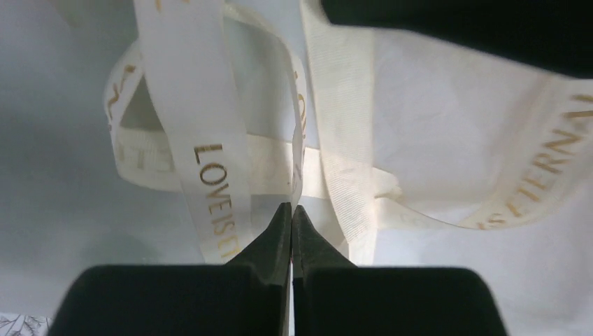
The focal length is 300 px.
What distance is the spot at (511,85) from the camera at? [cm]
13.7 centimetres
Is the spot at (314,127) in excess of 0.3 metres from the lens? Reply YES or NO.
NO
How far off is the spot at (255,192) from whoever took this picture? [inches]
5.7 inches
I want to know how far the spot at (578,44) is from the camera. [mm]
69 millimetres
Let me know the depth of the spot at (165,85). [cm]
10.3 centimetres
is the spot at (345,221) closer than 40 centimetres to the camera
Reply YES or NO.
YES
